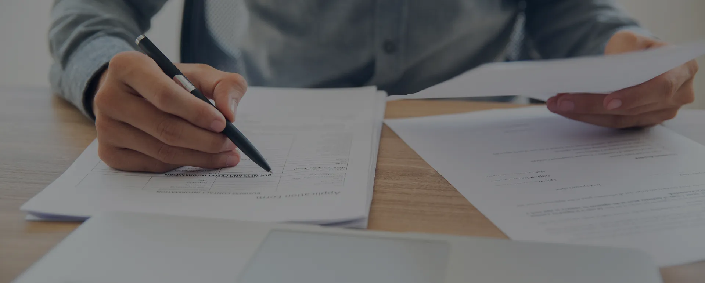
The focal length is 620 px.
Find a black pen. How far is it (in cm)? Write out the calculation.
Position in the image: (198, 94)
Edges: (139, 36), (270, 172)
Apparent size = √((270 - 139)² + (172 - 36)²) = 189 px
Actual size ≈ 13.4 cm
Depth = focal length · actual size / apparent size = 620 · 13.4 / 189 = 44.0 cm
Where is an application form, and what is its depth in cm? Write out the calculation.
Position in the image: (244, 191)
Edges: (25, 210), (377, 140)
Apparent size = √((377 - 25)² + (210 - 140)²) = 359 px
Actual size ≈ 24.6 cm
Depth = focal length · actual size / apparent size = 620 · 24.6 / 359 = 42.5 cm
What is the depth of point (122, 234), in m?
0.346
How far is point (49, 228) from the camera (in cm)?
36.8
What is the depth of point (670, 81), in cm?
50.2
